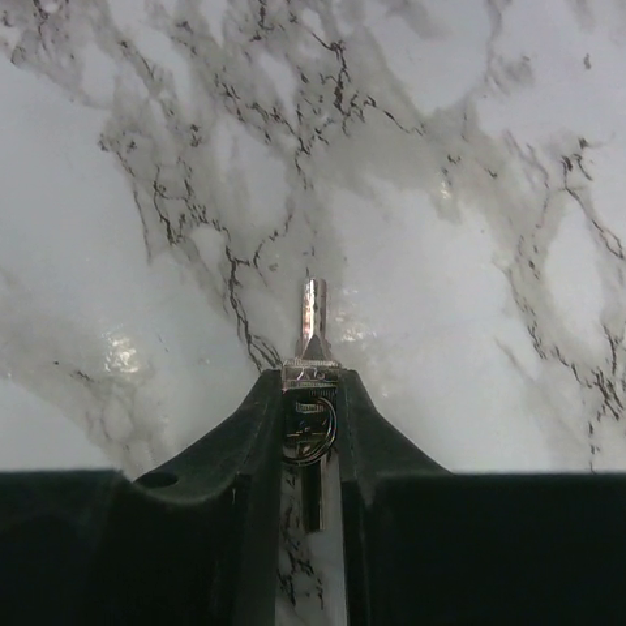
i need the depth for the spot seen at (x=314, y=313)
Looks like 15.8 cm.

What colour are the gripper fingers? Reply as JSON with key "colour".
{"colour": "black"}

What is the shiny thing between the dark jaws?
A small metallic object with a ring

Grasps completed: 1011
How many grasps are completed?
1011 grasps

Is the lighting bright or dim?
Somewhat dim

